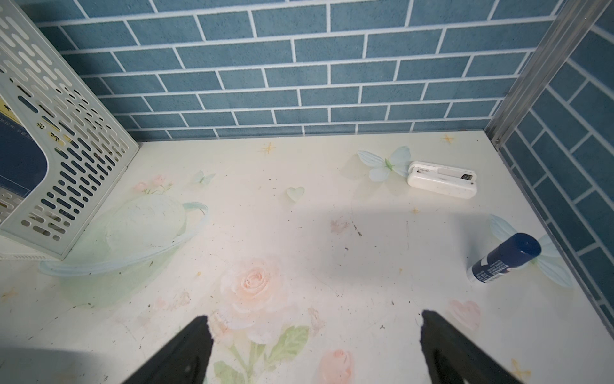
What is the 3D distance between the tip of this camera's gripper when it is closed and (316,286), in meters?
0.223

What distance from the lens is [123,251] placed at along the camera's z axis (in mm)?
362

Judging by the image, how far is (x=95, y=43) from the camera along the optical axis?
1.300 ft

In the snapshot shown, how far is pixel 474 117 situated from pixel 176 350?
61.2 centimetres

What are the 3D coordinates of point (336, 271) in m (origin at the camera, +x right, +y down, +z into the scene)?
(0.038, 0.099, 0.318)

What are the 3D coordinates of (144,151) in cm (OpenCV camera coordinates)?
(-39.1, -10.6, 50.7)

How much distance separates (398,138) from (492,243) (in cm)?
24.9

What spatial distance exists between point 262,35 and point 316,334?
449mm

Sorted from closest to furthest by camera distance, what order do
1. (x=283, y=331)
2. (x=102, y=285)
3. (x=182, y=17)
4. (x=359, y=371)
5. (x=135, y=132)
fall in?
(x=359, y=371), (x=283, y=331), (x=102, y=285), (x=182, y=17), (x=135, y=132)

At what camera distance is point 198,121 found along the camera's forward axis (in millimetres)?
517

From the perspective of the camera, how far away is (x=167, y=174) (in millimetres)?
458

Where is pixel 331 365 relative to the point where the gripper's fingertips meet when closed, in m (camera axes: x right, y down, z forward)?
(0.024, 0.133, 0.161)

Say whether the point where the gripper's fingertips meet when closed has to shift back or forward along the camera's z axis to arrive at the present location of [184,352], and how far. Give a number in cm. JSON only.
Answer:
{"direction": "back", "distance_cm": 1.9}

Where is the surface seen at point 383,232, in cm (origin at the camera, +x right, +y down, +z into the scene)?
(11.8, 5.0, 34.9)

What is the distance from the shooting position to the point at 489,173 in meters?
0.399

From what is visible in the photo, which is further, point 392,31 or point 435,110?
point 435,110

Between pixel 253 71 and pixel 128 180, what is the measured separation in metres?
0.338

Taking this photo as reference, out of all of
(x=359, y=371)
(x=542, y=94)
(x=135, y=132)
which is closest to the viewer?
(x=359, y=371)

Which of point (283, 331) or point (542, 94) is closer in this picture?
point (283, 331)

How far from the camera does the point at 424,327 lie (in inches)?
3.55

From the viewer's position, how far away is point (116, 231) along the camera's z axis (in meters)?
0.385

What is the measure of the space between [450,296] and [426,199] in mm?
151

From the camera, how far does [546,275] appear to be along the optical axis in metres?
0.296

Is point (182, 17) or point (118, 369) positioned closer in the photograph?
point (118, 369)

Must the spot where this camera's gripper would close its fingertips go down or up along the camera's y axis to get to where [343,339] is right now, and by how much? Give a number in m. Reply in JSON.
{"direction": "down", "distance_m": 0.112}

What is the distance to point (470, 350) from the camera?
0.070 meters

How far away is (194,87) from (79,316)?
1.353ft
